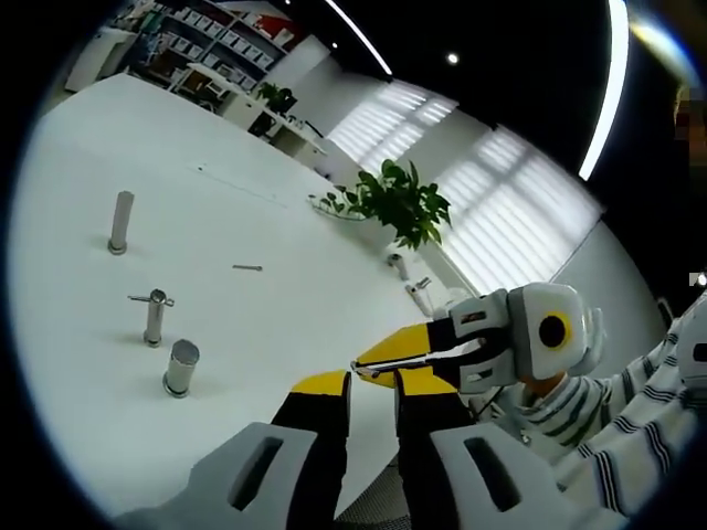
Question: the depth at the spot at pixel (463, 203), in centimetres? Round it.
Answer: 243 centimetres, roughly.

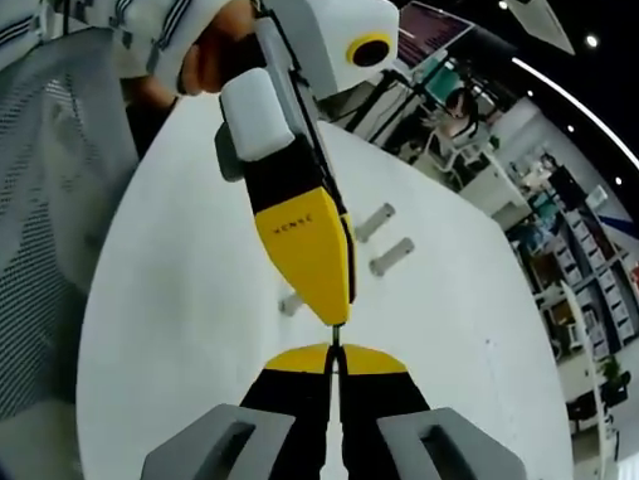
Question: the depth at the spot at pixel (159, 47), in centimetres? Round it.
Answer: 10 centimetres, roughly.

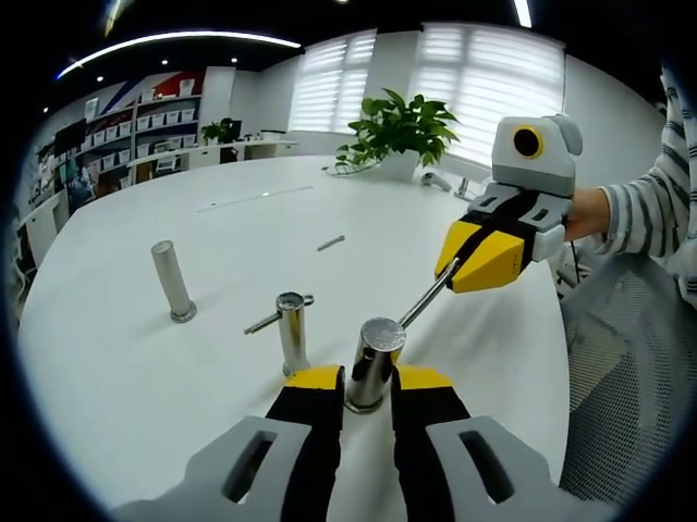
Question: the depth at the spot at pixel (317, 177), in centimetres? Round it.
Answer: 65 centimetres, roughly.

